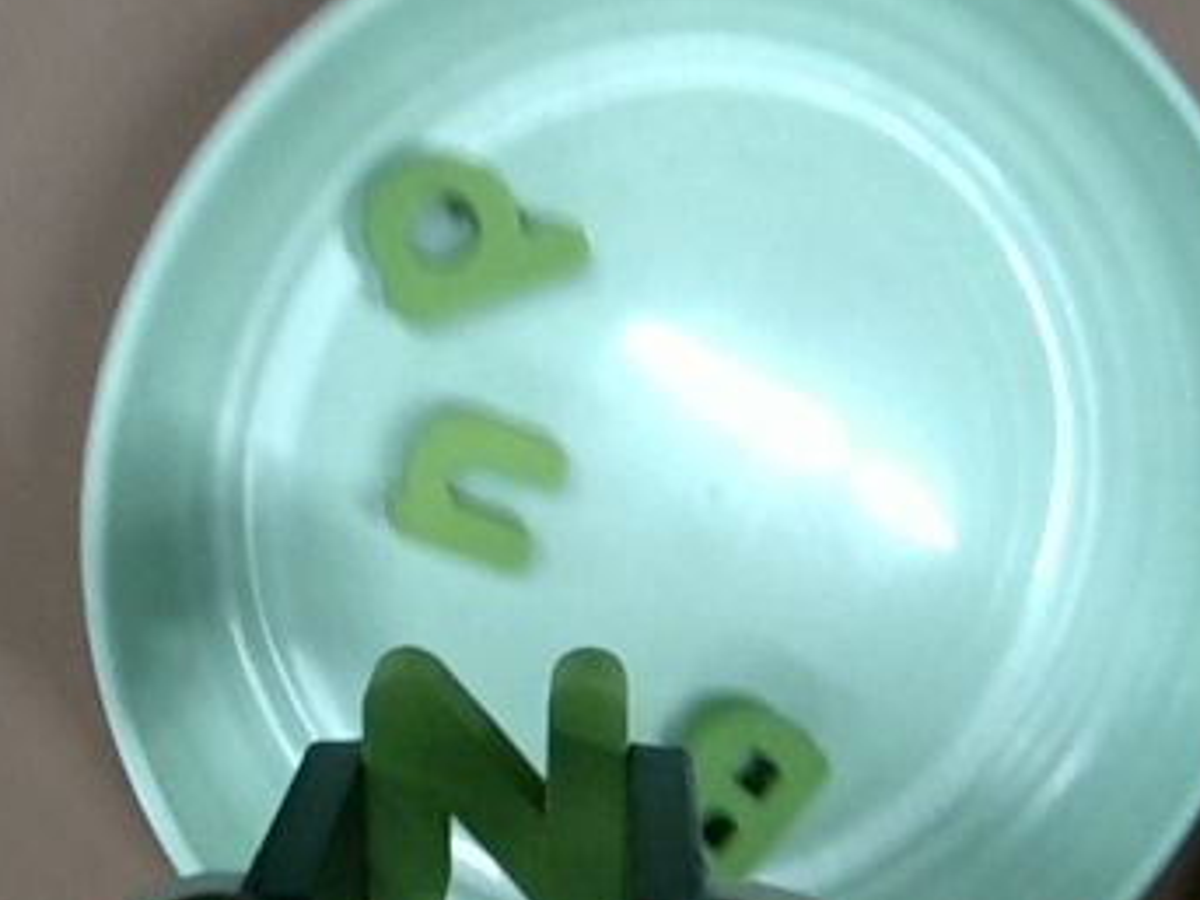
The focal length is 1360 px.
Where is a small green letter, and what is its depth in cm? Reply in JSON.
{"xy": [449, 239], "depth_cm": 21.3}
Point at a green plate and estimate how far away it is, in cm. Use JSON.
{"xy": [907, 372], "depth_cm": 23.8}
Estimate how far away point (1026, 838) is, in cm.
24.1
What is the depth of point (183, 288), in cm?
19.1
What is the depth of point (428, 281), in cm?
20.9
